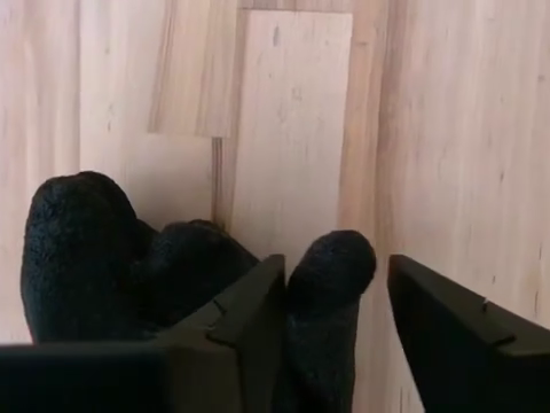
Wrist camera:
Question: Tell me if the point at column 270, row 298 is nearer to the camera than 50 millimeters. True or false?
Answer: False

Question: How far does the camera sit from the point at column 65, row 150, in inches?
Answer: Roughly 6.7 inches from the viewpoint.

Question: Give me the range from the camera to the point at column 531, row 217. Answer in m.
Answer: Depth: 0.138 meters.

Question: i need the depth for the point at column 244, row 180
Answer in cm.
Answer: 15.7 centimeters or so.

